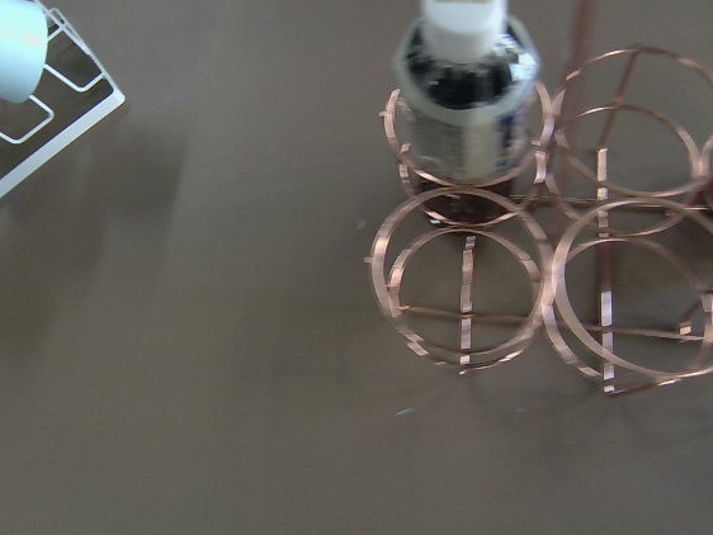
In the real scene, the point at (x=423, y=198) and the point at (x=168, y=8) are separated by 34 centimetres, point to point.
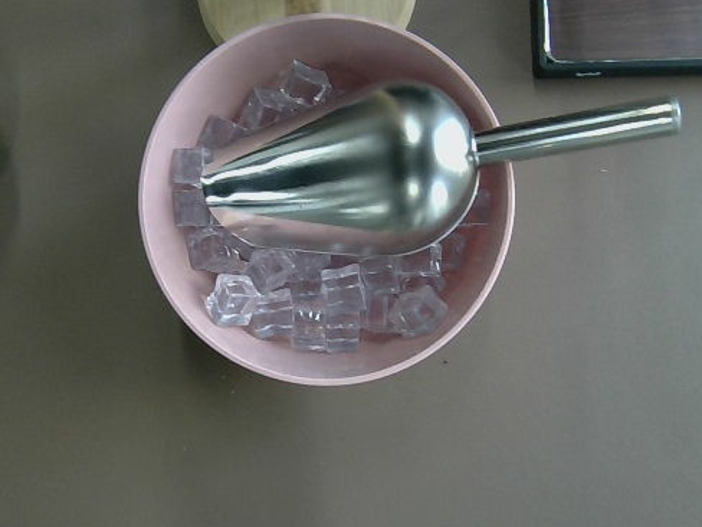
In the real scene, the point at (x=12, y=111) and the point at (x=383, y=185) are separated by 29 centimetres, point to point.
